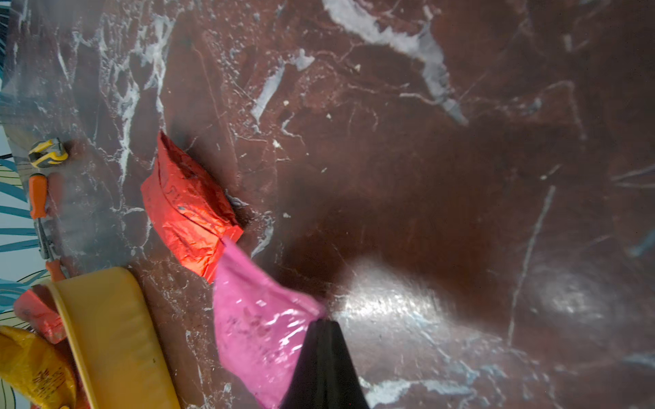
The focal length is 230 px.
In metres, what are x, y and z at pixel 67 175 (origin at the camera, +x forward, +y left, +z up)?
(0.347, 0.385, 0.037)

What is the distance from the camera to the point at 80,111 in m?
0.280

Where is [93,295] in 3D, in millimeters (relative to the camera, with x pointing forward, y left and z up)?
(229, 228, -88)

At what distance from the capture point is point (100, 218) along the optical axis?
30.6 cm

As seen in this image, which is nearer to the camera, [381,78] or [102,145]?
[381,78]

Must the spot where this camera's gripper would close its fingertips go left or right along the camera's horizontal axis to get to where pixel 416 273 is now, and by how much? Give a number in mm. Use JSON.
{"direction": "right", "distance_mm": 43}

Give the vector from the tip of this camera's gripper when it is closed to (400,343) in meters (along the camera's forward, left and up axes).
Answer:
(0.021, -0.039, -0.017)

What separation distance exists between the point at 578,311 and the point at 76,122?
473 mm

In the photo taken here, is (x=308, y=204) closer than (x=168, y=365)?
Yes

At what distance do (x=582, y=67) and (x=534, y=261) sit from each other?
61 mm

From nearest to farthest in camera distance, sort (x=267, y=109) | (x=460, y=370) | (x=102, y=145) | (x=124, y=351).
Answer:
(x=460, y=370) < (x=267, y=109) < (x=124, y=351) < (x=102, y=145)

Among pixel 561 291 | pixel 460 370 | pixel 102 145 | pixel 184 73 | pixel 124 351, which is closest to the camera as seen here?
pixel 561 291

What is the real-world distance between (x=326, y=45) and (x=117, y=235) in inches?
12.92

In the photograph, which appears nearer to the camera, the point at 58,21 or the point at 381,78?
the point at 381,78

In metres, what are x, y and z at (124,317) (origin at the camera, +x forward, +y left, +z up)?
(0.244, 0.209, -0.116)

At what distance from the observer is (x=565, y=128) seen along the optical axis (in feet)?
0.245

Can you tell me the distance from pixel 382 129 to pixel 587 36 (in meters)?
0.065

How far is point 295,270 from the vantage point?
0.145 metres

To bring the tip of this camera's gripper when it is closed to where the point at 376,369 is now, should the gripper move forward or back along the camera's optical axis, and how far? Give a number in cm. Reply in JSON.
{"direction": "forward", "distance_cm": 3.1}

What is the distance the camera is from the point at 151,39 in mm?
181

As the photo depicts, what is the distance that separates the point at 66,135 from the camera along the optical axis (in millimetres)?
318

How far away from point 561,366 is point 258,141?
0.168 m

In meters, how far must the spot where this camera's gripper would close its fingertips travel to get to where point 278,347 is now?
0.031

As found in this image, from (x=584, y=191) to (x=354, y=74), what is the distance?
9.3 cm

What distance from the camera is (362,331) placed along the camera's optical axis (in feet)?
0.415

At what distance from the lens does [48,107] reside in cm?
33.7

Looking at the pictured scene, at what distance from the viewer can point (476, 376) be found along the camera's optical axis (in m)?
0.101
